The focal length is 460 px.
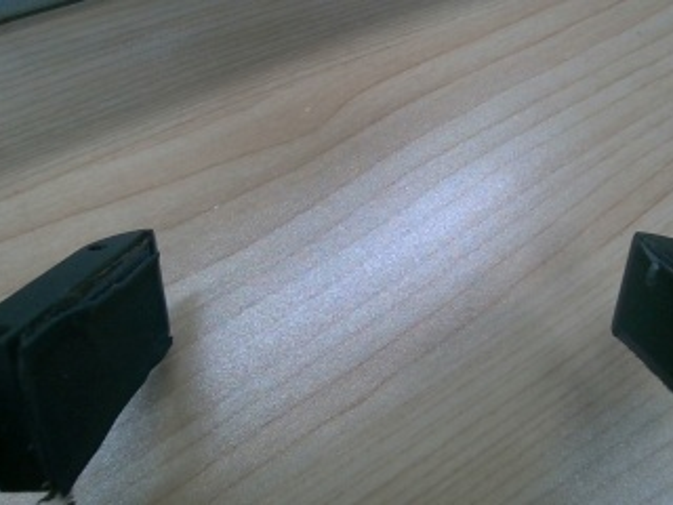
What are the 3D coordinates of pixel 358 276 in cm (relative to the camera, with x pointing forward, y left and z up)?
(11.1, -0.6, -0.6)

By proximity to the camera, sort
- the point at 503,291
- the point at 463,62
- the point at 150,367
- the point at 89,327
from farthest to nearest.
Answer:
the point at 463,62 > the point at 503,291 > the point at 150,367 > the point at 89,327

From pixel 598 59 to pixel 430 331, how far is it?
11.7cm

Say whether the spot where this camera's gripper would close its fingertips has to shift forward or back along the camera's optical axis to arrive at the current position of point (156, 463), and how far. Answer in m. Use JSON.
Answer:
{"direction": "back", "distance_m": 0.020}

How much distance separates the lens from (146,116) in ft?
0.423

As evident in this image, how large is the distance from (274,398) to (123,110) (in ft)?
0.296

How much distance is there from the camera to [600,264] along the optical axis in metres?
0.116

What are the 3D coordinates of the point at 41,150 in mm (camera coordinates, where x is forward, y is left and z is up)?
(123, 77, 27)

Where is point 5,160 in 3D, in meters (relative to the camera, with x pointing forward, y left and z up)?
(0.121, 0.085, 0.024)

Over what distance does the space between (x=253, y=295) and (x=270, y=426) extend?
29 millimetres

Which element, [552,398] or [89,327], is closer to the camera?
[89,327]

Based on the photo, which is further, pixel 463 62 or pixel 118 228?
pixel 463 62

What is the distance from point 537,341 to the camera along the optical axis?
0.106m

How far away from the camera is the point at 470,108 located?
5.39 inches

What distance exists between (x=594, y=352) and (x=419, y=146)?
71 millimetres

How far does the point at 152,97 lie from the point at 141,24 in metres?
0.031

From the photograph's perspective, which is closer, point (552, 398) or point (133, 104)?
point (552, 398)

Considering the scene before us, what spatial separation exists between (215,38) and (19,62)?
2.18 inches

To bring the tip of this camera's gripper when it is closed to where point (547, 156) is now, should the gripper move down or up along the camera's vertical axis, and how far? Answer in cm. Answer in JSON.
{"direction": "up", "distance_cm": 3.5}

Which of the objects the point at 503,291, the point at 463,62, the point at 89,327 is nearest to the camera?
the point at 89,327

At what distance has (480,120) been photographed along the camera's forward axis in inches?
5.32

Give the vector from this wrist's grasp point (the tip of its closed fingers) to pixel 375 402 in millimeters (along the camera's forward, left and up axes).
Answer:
(-13, 8, -26)

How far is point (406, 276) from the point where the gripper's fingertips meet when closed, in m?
0.001

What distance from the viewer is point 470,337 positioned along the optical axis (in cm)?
10.6

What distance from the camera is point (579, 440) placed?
0.097m

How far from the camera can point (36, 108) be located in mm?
128

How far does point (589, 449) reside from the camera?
9.6cm
